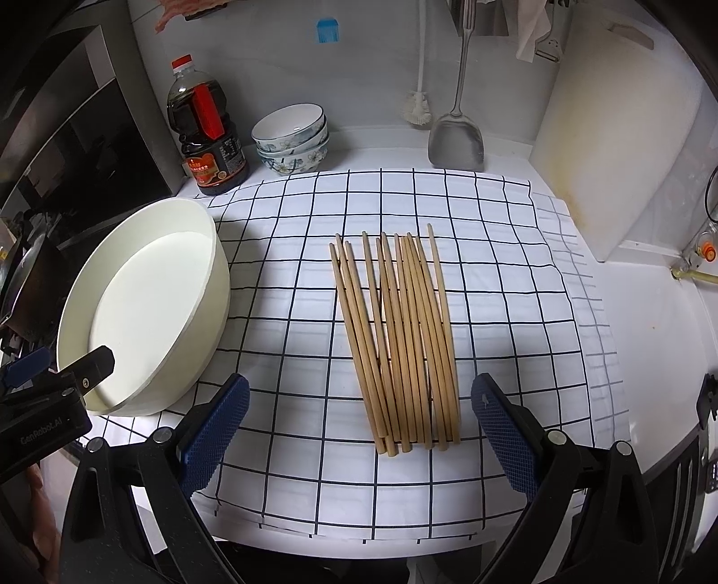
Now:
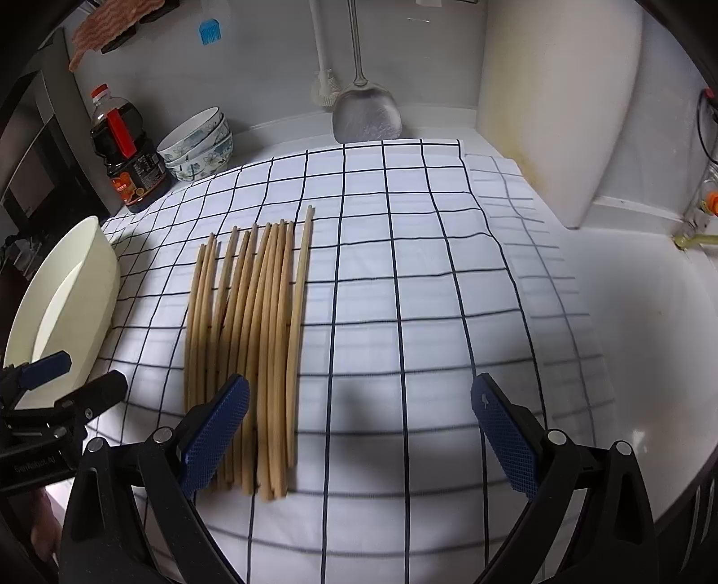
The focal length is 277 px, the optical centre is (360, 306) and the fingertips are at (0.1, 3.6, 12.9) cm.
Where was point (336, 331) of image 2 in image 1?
[472, 329]
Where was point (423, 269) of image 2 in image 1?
[519, 288]
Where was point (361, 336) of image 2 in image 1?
[489, 332]
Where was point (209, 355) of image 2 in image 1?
[378, 346]
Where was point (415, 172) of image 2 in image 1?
[499, 205]
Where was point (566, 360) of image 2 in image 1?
[597, 353]
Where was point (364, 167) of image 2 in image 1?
[462, 194]
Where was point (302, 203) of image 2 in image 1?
[418, 219]
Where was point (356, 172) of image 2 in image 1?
[456, 197]
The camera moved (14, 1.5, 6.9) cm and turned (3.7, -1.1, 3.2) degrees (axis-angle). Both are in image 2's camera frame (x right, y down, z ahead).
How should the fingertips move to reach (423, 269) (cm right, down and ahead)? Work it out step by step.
Same point in image 1: (519, 288)
Lens distortion: too large to triangulate
Depth ≈ 21.3 cm
Right of the camera ≈ 5.0 cm
Down from the camera ≈ -2.9 cm
From the fingertips = (right, down, depth) − fingertips = (5.0, -2.9, 21.3) − (0.1, 3.6, 12.9) = (4.9, -6.5, 8.4) cm
Between the fingers? no
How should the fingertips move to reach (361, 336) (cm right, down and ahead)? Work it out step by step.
Same point in image 1: (489, 332)
Lens distortion: too large to triangulate
Depth ≈ 19.0 cm
Right of the camera = (x − centre x) × depth / focal length = (361 − 360) × 19.0 / 277 = 0.1 cm
Down from the camera = (y − centre y) × depth / focal length = (336 − 306) × 19.0 / 277 = 2.1 cm
From the fingertips = (right, down, depth) − fingertips = (0.1, 2.1, 19.0) − (0.1, 3.6, 12.9) = (0.0, -1.5, 6.1) cm
Between the fingers? no
